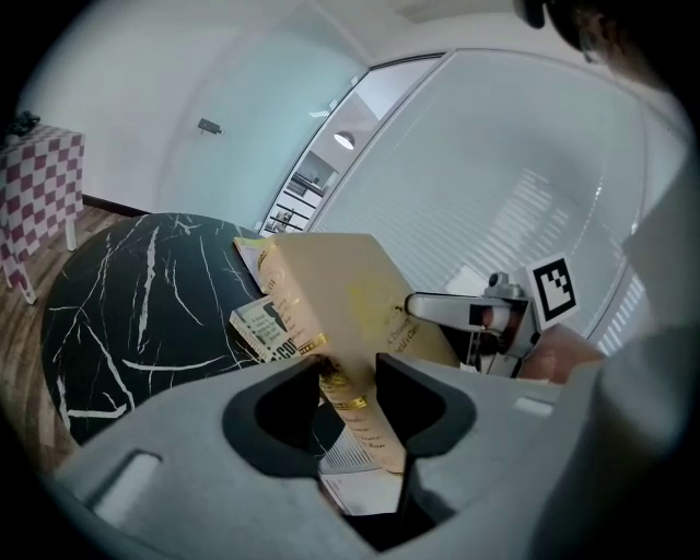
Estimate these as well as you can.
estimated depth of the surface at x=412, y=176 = 554 millimeters
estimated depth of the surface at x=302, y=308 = 109 millimeters
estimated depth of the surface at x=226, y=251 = 452 millimeters
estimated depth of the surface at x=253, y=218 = 1515 millimeters
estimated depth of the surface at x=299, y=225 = 2207 millimeters
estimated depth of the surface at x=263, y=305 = 347 millimeters
